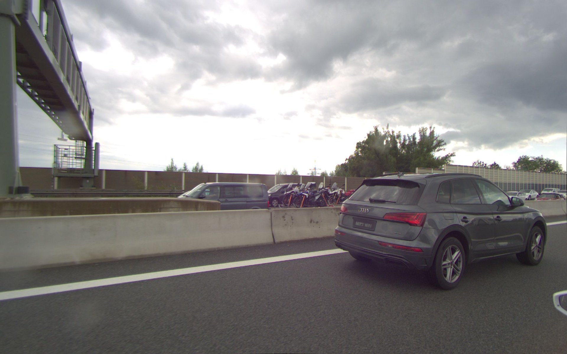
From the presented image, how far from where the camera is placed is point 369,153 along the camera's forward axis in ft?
240

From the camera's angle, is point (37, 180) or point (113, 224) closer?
point (113, 224)

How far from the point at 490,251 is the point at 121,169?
112ft

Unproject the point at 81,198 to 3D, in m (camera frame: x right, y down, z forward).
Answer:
(-4.53, 0.41, 6.46)

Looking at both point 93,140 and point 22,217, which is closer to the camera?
point 22,217

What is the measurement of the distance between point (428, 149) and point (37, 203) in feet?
278

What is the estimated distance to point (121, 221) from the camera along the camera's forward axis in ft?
17.9

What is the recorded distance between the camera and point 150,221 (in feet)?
18.7

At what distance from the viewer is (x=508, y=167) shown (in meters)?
69.4

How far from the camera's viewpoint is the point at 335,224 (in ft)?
10.3

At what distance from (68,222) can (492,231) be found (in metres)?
7.22

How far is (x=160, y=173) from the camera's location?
3327 cm

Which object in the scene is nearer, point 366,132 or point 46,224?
point 46,224

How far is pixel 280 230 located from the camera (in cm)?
292

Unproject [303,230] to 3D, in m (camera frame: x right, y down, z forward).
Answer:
(0.18, 0.50, 2.99)

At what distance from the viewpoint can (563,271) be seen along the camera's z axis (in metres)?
5.11

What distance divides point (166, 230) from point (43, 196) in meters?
3.49

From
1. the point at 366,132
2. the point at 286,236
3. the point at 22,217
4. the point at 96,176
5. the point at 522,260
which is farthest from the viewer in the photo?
the point at 366,132

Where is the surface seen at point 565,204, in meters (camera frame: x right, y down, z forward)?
(16.04, 1.42, 16.68)

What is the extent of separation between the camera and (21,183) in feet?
89.3

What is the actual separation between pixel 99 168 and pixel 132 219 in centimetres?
2993

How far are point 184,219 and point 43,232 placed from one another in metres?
2.27

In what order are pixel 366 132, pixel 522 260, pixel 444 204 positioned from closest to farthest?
pixel 444 204 < pixel 522 260 < pixel 366 132
